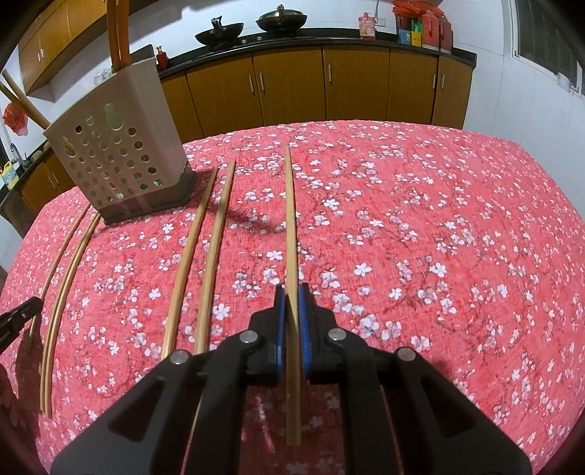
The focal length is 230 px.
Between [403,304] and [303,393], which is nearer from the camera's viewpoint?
[303,393]

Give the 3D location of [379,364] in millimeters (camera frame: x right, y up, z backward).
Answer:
(29, -42, -62)

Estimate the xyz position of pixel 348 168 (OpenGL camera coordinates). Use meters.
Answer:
(0.057, 0.070, -0.212)

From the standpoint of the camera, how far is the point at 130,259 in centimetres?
16.2

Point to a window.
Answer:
[548, 37]

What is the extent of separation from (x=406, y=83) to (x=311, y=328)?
5.121ft

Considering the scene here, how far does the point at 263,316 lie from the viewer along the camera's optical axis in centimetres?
8.6

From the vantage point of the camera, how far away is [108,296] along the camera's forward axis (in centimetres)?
13.8

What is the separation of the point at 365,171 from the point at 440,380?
0.647 feet

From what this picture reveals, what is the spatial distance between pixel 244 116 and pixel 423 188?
4.090ft

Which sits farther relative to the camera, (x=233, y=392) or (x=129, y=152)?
(x=129, y=152)

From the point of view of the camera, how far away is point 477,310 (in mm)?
104

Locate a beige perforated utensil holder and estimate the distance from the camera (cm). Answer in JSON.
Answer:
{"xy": [117, 156], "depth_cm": 14.6}

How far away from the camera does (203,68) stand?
2.899ft

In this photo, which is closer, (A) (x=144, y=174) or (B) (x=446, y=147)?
(A) (x=144, y=174)

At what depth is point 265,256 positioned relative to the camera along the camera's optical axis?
0.152 meters

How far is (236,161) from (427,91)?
155.3 cm

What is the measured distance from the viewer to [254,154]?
0.247 metres

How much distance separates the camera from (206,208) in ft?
0.632
